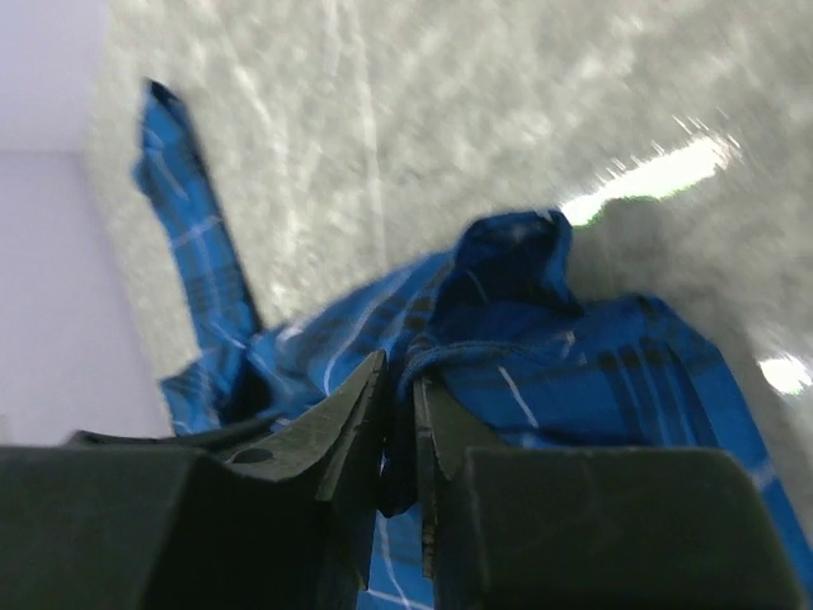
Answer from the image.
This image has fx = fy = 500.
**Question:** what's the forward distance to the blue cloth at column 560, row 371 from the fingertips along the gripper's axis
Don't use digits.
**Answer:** One centimetre.

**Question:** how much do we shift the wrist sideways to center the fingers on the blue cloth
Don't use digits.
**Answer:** Right: five centimetres.

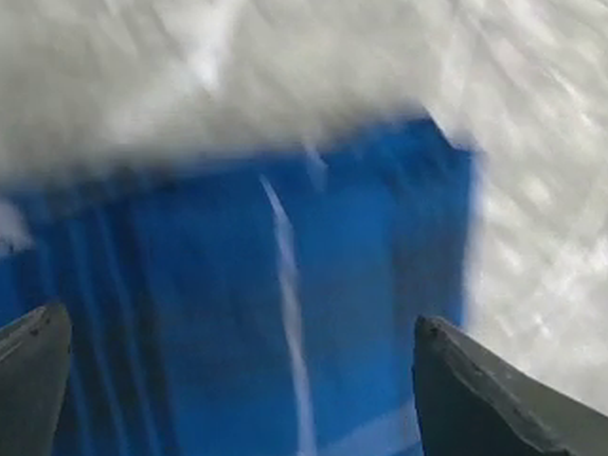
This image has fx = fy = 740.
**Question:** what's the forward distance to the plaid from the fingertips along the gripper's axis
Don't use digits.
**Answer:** Five centimetres.

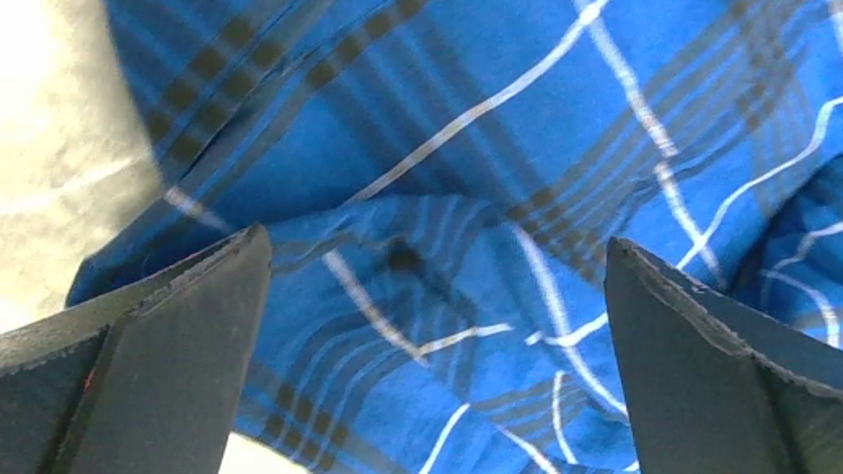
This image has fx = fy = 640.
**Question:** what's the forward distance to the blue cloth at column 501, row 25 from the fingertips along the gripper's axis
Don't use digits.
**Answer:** Seven centimetres.

